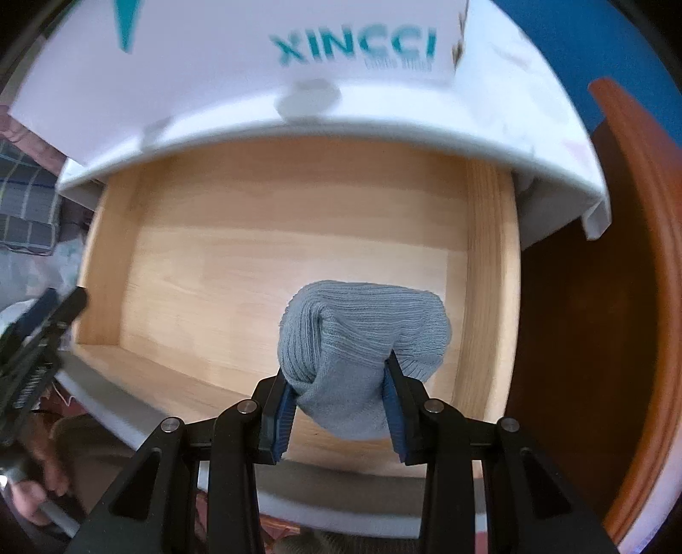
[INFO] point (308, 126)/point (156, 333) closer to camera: point (308, 126)
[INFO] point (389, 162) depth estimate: 0.240 m
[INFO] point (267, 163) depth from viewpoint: 0.255 m
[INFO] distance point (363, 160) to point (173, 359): 0.289 m
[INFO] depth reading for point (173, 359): 0.236 m
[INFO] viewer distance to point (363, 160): 0.243 m
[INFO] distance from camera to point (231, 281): 0.241 m
